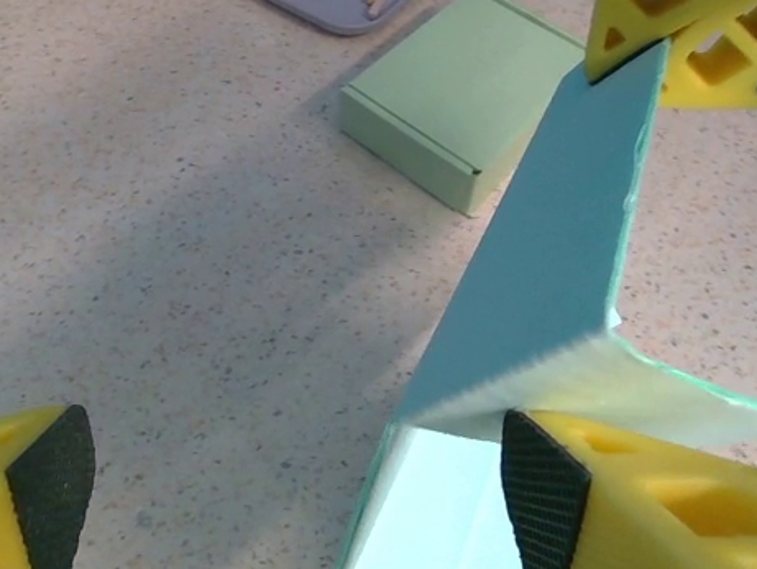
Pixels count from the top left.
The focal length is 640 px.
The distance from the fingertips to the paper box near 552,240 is 2.1 inches.
